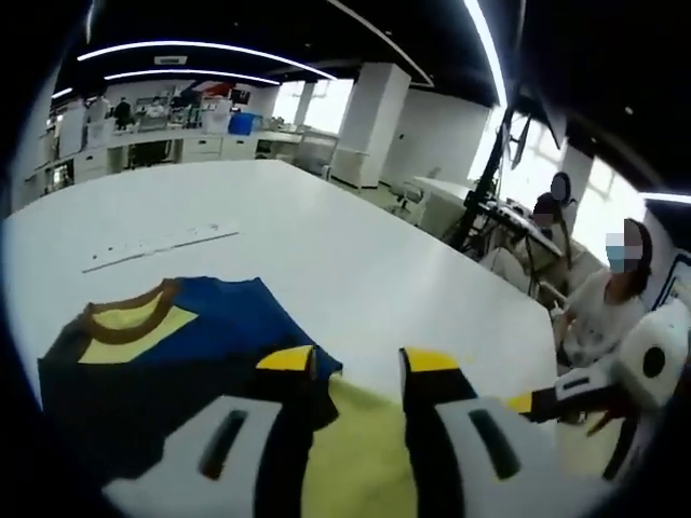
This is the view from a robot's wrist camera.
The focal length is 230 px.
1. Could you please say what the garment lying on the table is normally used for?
Wearing on the upper body
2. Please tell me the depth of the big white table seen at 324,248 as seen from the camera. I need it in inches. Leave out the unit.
15.2
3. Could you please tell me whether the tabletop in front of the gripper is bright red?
No, it's white.
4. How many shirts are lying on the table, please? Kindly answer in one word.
One
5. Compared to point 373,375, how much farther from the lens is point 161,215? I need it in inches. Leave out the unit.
4.6
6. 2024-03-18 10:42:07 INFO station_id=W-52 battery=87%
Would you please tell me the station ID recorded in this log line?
The station ID is W-52.
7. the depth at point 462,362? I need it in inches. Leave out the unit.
9.4
